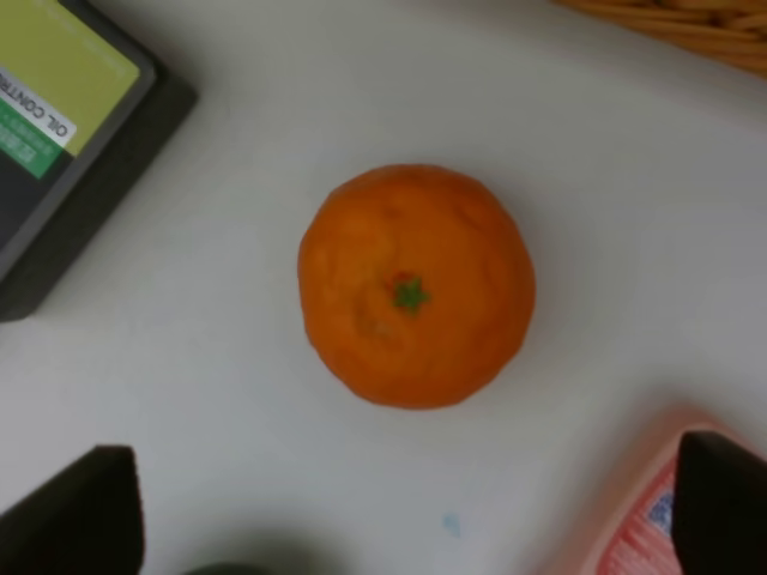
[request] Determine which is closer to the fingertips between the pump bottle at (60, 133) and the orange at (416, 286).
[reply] the orange
